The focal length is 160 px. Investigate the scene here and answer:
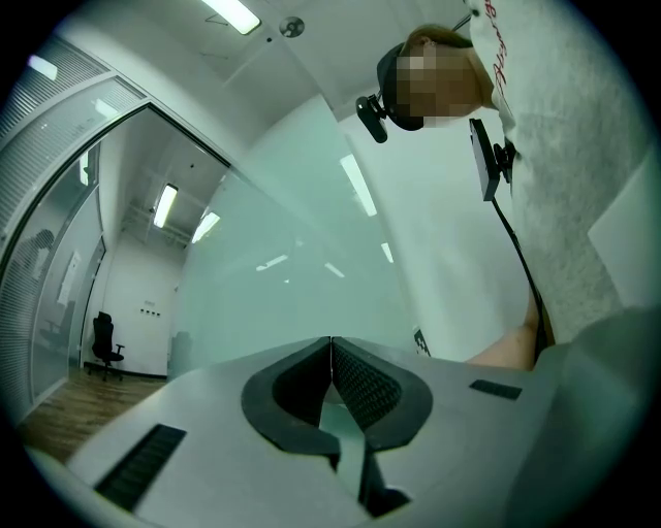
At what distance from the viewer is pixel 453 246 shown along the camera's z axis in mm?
383

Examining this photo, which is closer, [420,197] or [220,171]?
[420,197]

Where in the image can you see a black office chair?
[104, 345]

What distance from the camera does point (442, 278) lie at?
1.218 ft

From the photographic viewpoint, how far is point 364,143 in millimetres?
734

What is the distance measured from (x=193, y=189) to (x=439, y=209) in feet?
11.72

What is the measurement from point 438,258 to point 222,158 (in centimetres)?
147.8

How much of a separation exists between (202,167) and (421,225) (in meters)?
3.22

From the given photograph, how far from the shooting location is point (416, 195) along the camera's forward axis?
0.49 meters

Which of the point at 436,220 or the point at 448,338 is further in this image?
the point at 436,220

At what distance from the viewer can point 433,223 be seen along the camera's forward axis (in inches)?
17.02

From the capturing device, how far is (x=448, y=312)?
333 millimetres

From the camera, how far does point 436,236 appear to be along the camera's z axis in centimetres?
41.6

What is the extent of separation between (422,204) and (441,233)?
12.5 cm

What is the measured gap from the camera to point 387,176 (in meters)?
0.58

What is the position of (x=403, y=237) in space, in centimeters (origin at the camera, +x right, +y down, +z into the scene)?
(23.2, -7.5, 46.3)

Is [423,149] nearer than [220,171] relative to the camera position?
Yes

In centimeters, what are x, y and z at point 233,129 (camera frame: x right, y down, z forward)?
(-90.1, -124.5, 106.0)
